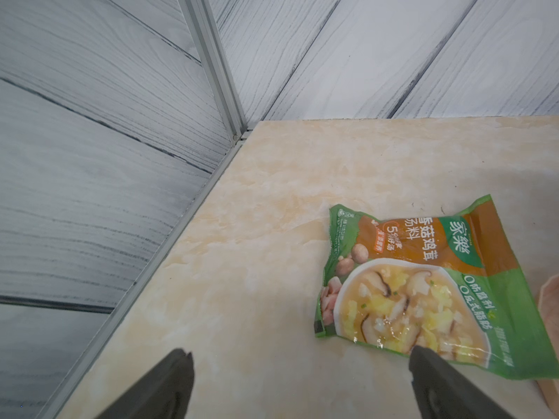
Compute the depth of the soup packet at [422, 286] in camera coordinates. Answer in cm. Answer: 16.6 cm.
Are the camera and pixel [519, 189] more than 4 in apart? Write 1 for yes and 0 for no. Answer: 1
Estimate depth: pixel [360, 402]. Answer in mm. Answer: 143 mm.
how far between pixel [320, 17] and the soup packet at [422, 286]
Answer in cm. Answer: 33.7 cm.
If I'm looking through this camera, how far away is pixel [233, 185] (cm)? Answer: 33.5 cm.
